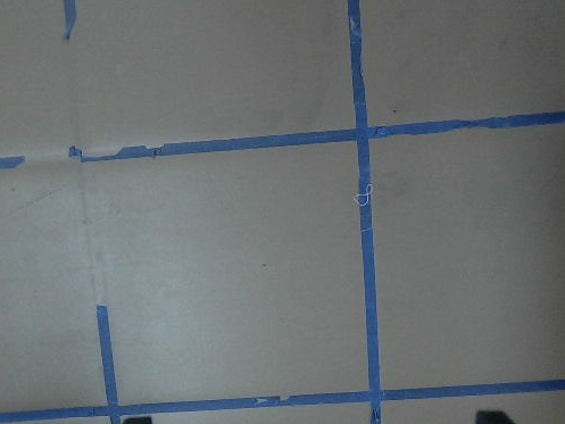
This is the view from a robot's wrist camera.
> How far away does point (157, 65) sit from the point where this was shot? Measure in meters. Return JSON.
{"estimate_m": 0.460}
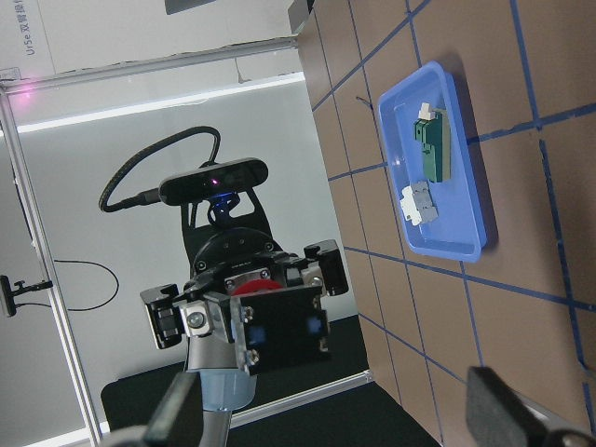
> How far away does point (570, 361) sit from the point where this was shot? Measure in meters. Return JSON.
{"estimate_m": 0.595}
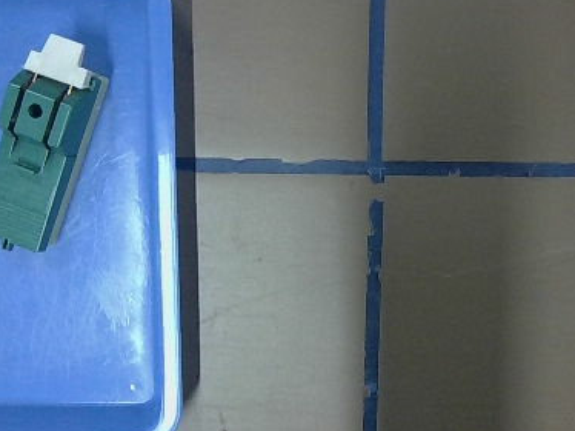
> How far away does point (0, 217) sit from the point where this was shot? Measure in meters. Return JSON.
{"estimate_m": 0.467}
